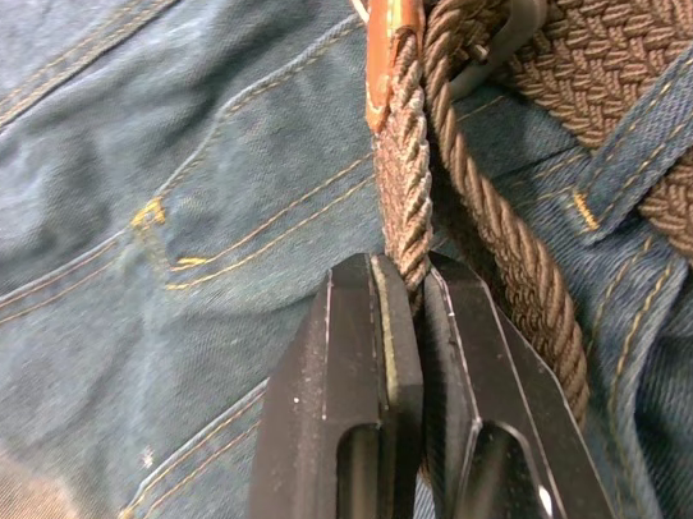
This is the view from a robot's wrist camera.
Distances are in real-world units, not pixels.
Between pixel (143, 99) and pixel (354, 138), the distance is 7.7 centimetres.
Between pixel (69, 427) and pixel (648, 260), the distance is 19.6 centimetres.
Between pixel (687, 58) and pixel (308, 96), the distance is 8.3 centimetres.
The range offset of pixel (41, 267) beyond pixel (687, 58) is 11.6 centimetres.
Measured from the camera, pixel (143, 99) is 15.9 centimetres away.
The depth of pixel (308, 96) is 12.9 centimetres.
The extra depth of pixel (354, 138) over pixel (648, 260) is 3.7 centimetres.
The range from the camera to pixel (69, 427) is 18.9 centimetres.
